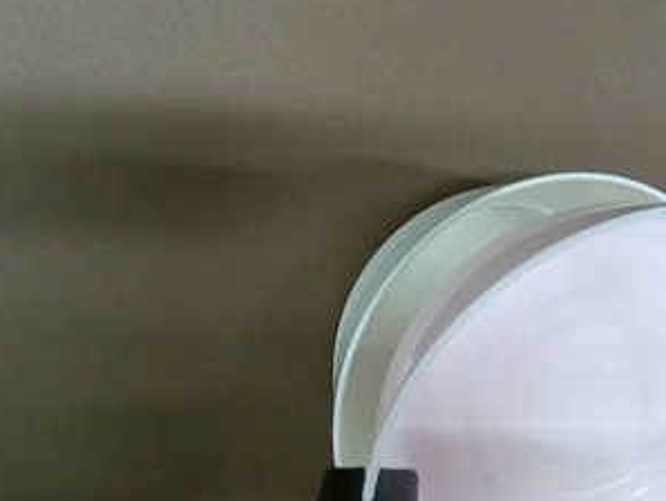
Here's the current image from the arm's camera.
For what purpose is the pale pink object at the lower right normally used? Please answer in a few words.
Holding or serving food
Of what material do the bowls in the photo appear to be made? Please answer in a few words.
Smooth plastic, it seems
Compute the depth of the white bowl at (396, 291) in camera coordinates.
It's roughly 8.6 inches from the lens.
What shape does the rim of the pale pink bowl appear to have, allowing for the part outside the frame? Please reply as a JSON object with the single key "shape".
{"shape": "round"}
